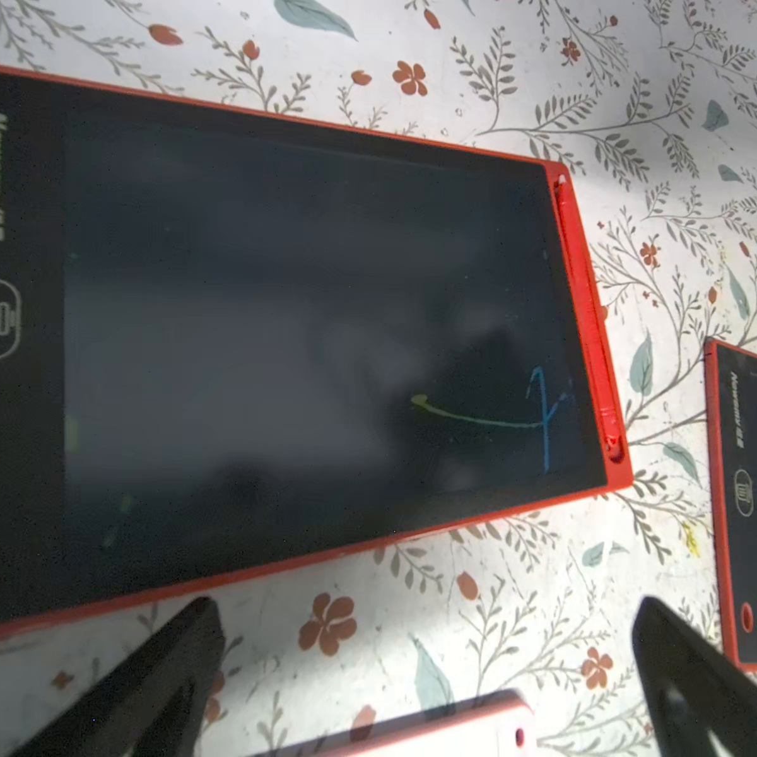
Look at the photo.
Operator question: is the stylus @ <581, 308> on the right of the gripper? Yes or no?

yes

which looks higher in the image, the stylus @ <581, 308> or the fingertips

The stylus @ <581, 308> is higher in the image.

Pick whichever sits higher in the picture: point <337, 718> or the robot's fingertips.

The robot's fingertips are higher in the picture.

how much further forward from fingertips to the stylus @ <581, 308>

About 12.1 cm, forward only.

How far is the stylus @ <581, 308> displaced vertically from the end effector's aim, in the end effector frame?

Nudge it 2.7 cm up.

